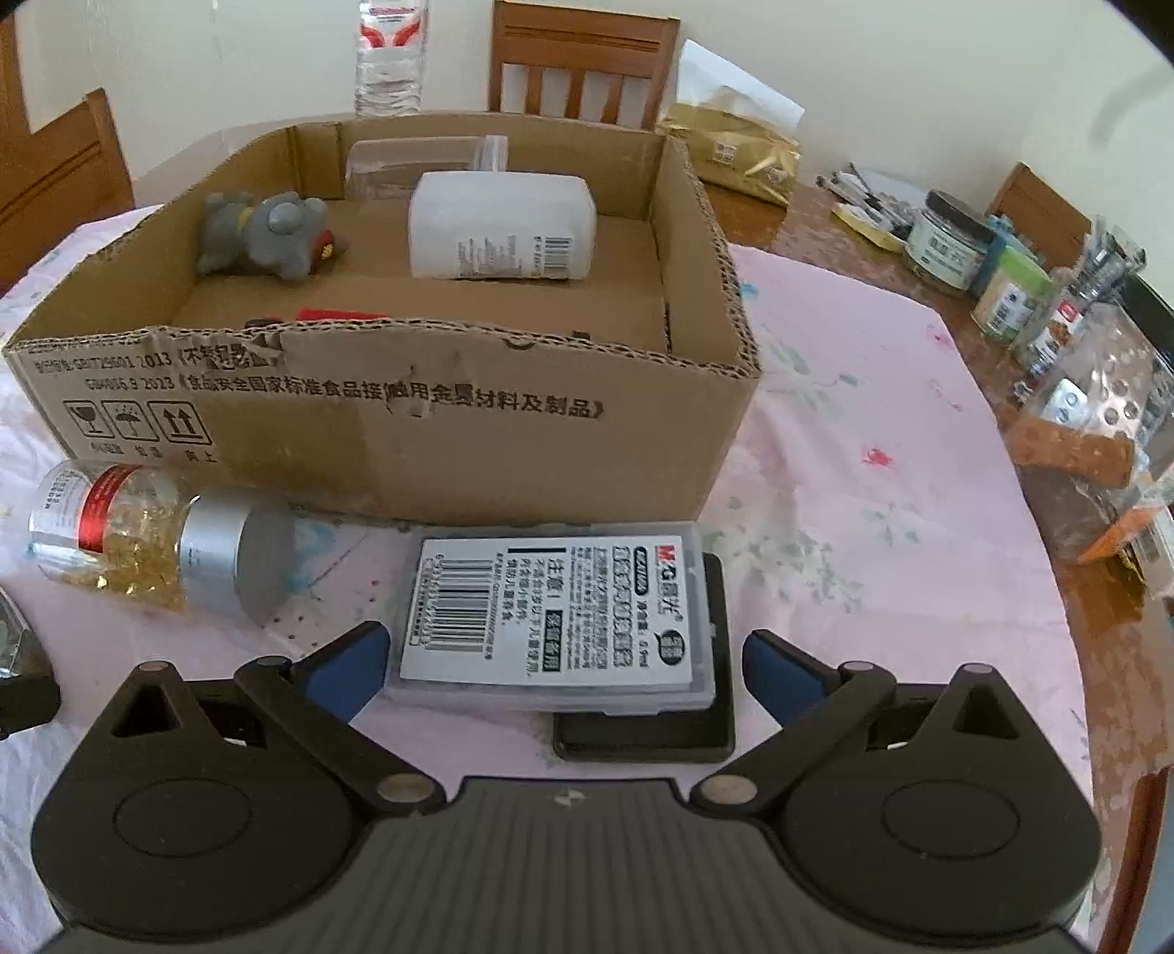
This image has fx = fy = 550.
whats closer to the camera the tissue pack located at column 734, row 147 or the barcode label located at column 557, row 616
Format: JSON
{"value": "barcode label"}

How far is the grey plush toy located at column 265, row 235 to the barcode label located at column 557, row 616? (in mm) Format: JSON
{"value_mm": 216}

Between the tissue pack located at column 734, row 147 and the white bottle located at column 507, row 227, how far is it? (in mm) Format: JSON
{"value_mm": 301}

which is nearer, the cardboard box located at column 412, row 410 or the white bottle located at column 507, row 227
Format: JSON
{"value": "cardboard box"}

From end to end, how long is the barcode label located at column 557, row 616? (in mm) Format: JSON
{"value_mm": 77}

